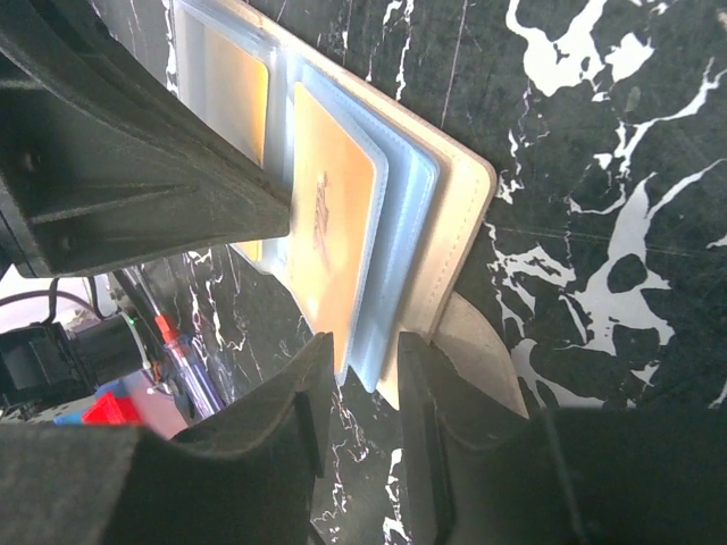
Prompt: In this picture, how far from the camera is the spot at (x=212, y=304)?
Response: ~31.9 cm

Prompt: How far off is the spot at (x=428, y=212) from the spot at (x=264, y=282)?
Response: ~13.2 cm

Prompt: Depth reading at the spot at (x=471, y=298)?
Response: ~13.6 cm

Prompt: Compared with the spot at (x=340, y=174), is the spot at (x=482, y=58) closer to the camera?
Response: yes

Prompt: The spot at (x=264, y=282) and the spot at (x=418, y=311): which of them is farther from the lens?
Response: the spot at (x=264, y=282)

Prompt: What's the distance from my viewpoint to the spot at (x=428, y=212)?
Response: ~12.9 cm

